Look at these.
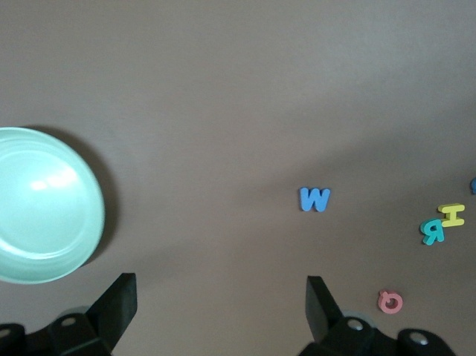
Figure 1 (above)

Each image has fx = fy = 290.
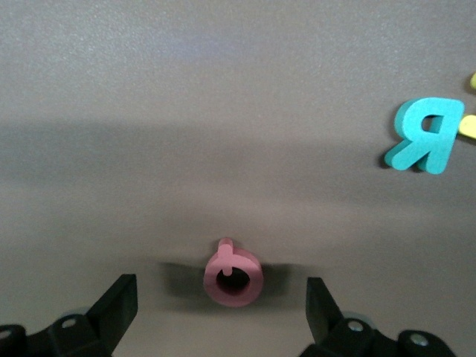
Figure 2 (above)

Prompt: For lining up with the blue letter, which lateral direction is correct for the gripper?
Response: Right.

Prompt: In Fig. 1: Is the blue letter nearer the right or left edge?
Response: Right.

